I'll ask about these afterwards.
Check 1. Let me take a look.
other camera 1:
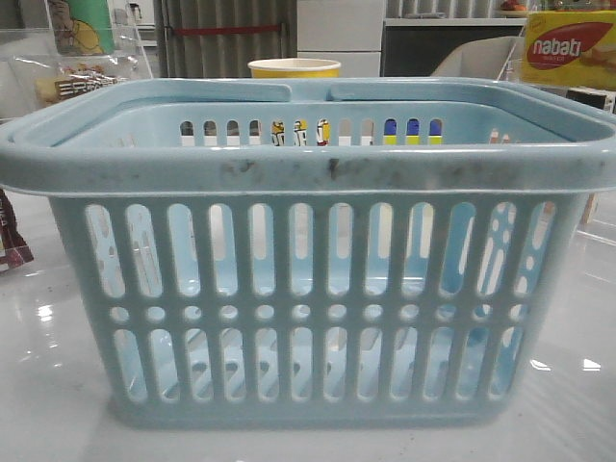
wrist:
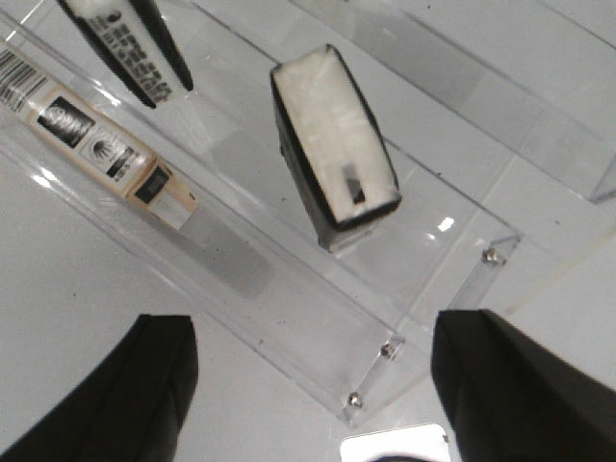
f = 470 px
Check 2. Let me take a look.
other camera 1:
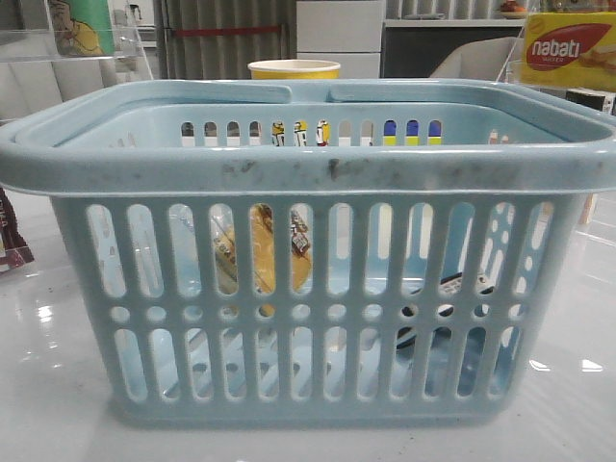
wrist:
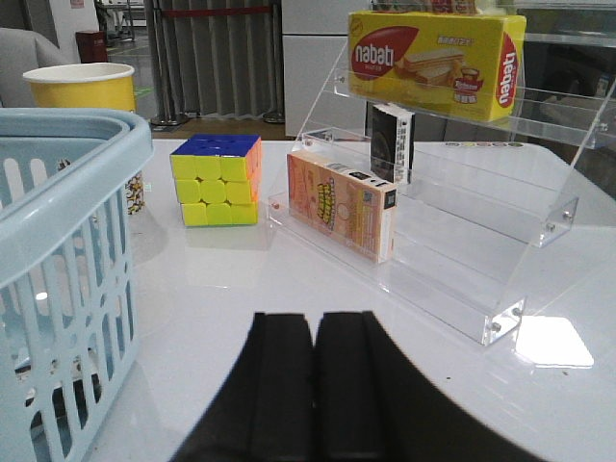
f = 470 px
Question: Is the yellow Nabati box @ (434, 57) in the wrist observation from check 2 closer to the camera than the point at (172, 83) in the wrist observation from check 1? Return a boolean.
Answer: false

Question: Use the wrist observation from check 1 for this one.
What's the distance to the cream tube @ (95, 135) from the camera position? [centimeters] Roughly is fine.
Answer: 21 centimeters

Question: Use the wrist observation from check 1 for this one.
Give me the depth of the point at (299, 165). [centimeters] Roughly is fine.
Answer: 15 centimeters

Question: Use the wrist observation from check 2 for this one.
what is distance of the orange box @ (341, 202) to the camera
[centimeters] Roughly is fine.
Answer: 50 centimeters

